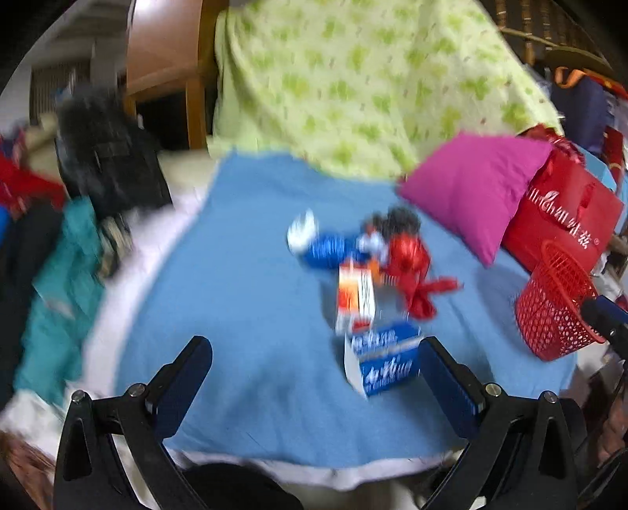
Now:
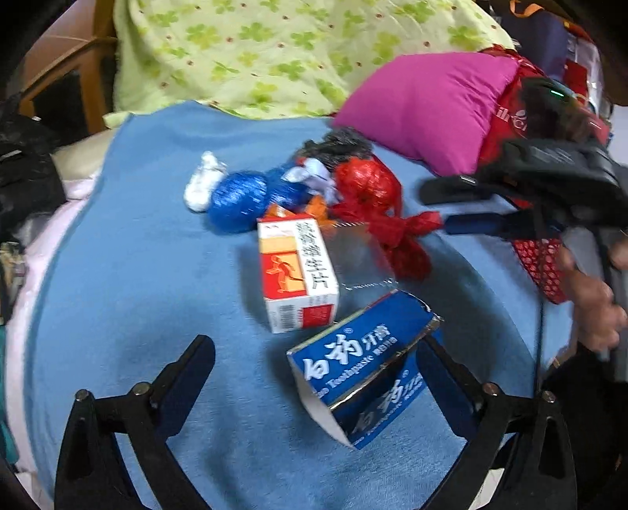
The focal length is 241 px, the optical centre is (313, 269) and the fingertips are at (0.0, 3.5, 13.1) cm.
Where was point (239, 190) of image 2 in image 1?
[329, 245]
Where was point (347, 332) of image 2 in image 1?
[375, 330]
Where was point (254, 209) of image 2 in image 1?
[337, 258]
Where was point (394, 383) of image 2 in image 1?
[392, 359]
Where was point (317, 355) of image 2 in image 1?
[358, 336]
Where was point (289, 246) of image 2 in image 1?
[354, 285]
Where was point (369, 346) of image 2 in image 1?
[383, 337]
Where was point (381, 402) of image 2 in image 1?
[383, 366]
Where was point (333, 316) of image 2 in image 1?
[370, 326]
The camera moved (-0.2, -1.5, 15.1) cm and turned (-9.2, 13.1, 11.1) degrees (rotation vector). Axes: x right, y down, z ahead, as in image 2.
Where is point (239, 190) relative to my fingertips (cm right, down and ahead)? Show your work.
In image 1: (329, 245)
Lens distortion: too large to triangulate
Estimated depth ≈ 21.7 cm
Right of the camera ≈ -7.2 cm
Down from the camera ≈ -7.6 cm
Offset = (right, down, depth) − fingertips = (-7.2, -7.6, 21.7) − (0.0, 3.5, 13.1) = (-7.2, -11.1, 8.6) cm
Between the fingers? no
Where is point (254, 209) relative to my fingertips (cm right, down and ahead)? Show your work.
In image 1: (337, 258)
Lens distortion: too large to triangulate
Estimated depth ≈ 22.3 cm
Right of the camera ≈ -5.7 cm
Down from the camera ≈ -5.7 cm
Offset = (right, down, depth) − fingertips = (-5.7, -5.7, 22.3) − (0.0, 3.5, 13.1) = (-5.7, -9.2, 9.2) cm
Between the fingers? no
